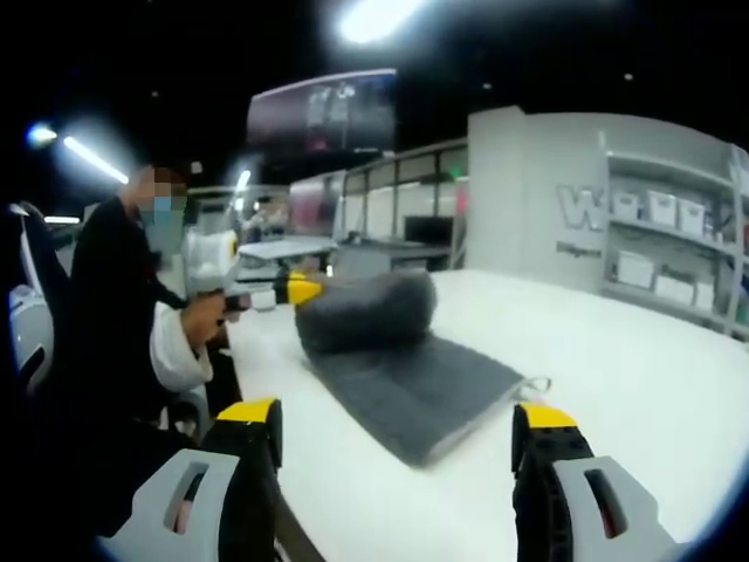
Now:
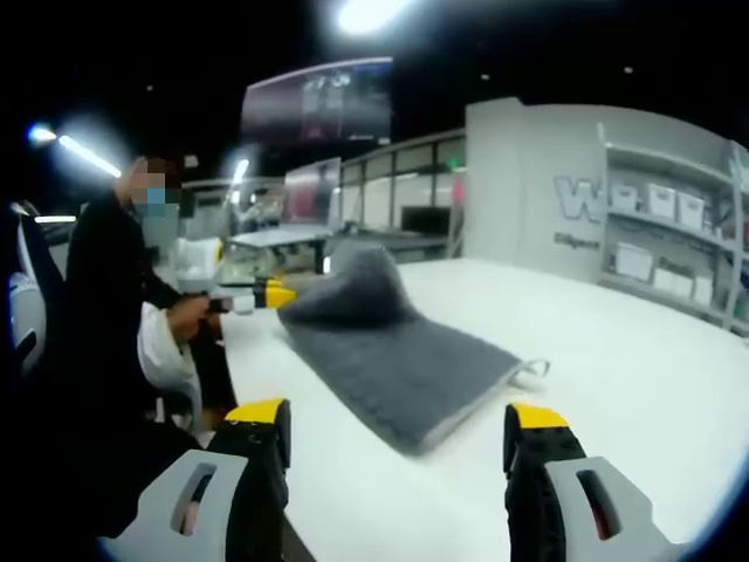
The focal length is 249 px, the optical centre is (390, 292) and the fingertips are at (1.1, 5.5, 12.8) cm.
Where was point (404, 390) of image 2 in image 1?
[411, 404]
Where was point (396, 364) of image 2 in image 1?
[402, 379]
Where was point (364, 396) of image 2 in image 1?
[373, 410]
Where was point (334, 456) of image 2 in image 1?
[344, 467]
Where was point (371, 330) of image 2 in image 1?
[379, 344]
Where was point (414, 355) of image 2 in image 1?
[420, 370]
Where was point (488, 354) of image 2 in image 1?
[491, 369]
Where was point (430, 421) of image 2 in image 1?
[435, 435]
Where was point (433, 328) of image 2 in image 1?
[438, 343]
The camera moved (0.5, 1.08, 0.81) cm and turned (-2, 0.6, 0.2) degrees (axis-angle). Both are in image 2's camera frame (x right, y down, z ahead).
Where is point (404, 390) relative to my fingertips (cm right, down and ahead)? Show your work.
Same point in image 1: (411, 404)
Lens distortion: small
Without the rotation = (411, 404) rotated by (2, -0.6, -0.2) degrees = (408, 394)
Shift in x = 408 - 404 = 4 px, too small to triangulate
Depth by eye: about 21.6 cm
Right of the camera: about 1.3 cm
Down from the camera: about 9.1 cm
Offset = (right, down, depth) - fingertips = (1.3, 9.1, 21.6) - (1.1, 5.5, 12.8) = (0.2, 3.6, 8.8) cm
Between the fingers? no
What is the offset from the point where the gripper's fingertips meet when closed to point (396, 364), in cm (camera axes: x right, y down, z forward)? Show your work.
Same point in image 1: (402, 379)
Lens distortion: small
Without the rotation = (402, 379) rotated by (2, -0.6, -0.2) degrees = (400, 369)
Shift in y = 369 - 364 = 5 px, too small to triangulate
Depth by eye: about 25.8 cm
Right of the camera: about 0.6 cm
Down from the camera: about 7.8 cm
Offset = (right, down, depth) - fingertips = (0.6, 7.8, 25.8) - (1.1, 5.5, 12.8) = (-0.5, 2.3, 13.0) cm
Between the fingers? no
